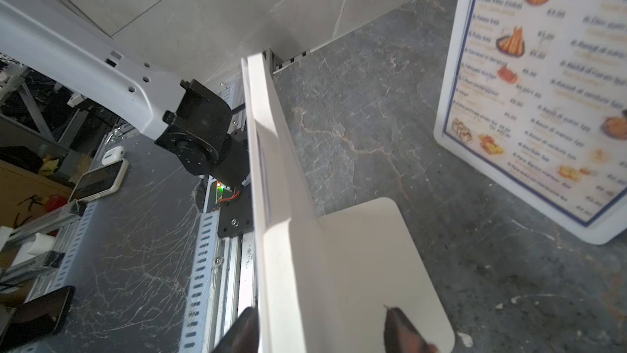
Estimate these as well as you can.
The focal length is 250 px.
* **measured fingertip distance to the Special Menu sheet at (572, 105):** 0.205 metres
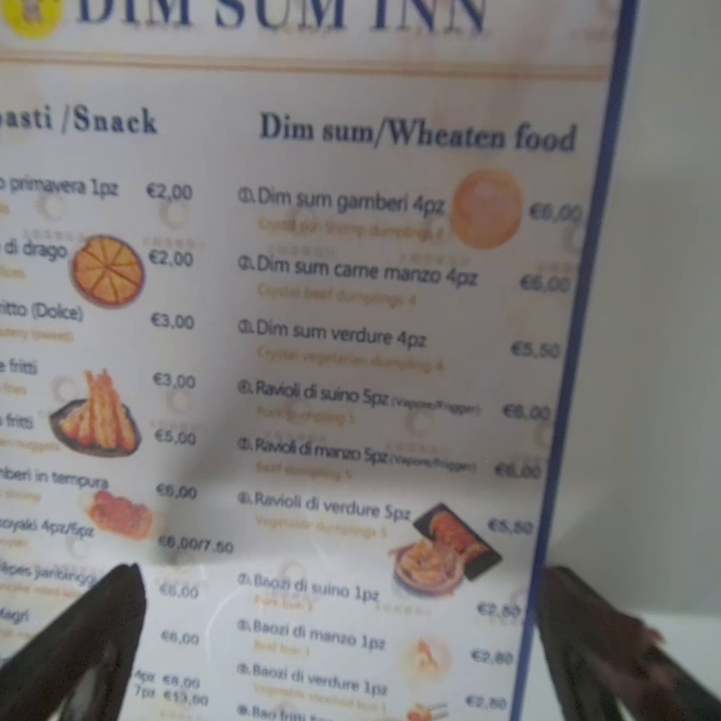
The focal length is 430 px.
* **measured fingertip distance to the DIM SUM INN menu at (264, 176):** 0.083 metres
